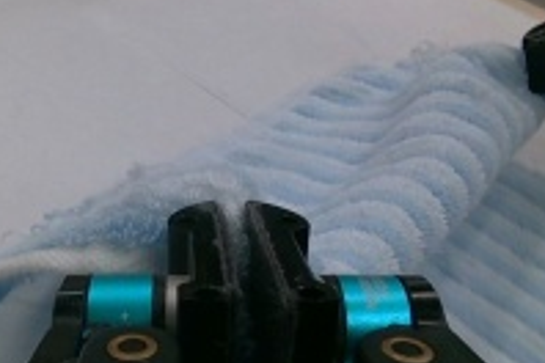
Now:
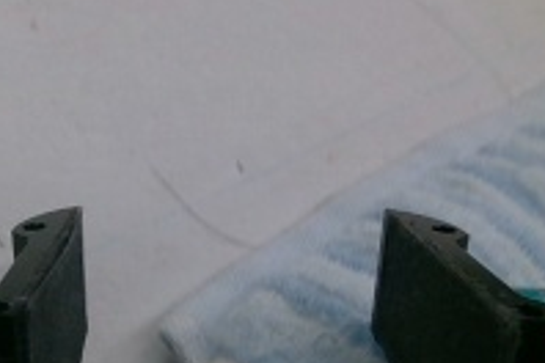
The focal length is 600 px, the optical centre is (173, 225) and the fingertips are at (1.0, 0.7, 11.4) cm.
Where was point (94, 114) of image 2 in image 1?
out of view
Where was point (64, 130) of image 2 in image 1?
out of view
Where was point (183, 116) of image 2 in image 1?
out of view
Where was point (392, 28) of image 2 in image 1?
[178, 113]
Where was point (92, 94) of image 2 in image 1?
out of view
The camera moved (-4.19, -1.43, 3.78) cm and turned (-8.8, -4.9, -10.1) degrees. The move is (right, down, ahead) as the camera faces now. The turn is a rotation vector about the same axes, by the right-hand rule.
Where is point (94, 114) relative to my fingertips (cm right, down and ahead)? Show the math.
Same point in image 1: out of view, so can't triangulate
Estimated depth ≈ 15.6 cm
Right of the camera = (x - centre x) × depth / focal length = (94 - 173) × 15.6 / 600 = -2.1 cm
Down from the camera = (y - centre y) × depth / focal length = (114 - 225) × 15.6 / 600 = -2.9 cm
Offset = (right, down, depth) - fingertips = (-2.1, -2.9, 15.6) - (1.0, 0.7, 11.4) = (-3.1, -3.6, 4.2) cm
Between the fingers? no
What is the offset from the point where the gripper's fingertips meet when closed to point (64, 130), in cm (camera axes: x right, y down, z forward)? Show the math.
Same point in image 1: out of view, so can't triangulate
Estimated depth ≈ 15.0 cm
Right of the camera = (x - centre x) × depth / focal length = (64 - 173) × 15.0 / 600 = -2.7 cm
Down from the camera = (y - centre y) × depth / focal length = (130 - 225) × 15.0 / 600 = -2.4 cm
Offset = (right, down, depth) - fingertips = (-2.7, -2.4, 15.0) - (1.0, 0.7, 11.4) = (-3.7, -3.1, 3.6) cm
Between the fingers? no
